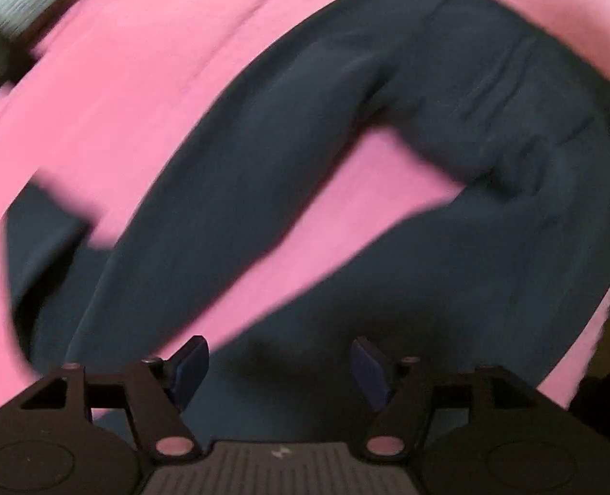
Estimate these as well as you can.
Q: The spot at (40, 168) is how far from the camera?
(1) 13.4 cm (2) 24.3 cm (3) 44.2 cm (4) 80.5 cm
A: 2
Q: At what distance from the camera does the spot at (504, 87) appear?
(1) 21.7 cm (2) 66.8 cm (3) 38.1 cm
A: 1
Q: Tell me the distance between the camera and the spot at (198, 175).
(1) 14.4 cm (2) 21.7 cm (3) 49.2 cm (4) 32.7 cm
A: 2
Q: camera to the spot at (10, 299) distance pls
(1) 14.3 cm (2) 20.9 cm (3) 9.8 cm (4) 30.4 cm
A: 2
Q: distance camera the spot at (115, 304)
(1) 9.6 cm (2) 19.9 cm (3) 6.7 cm (4) 13.8 cm
A: 2
Q: Tell me the distance from the viewpoint to the spot at (206, 185).
(1) 11.5 cm (2) 3.3 cm (3) 21.6 cm (4) 6.2 cm
A: 3
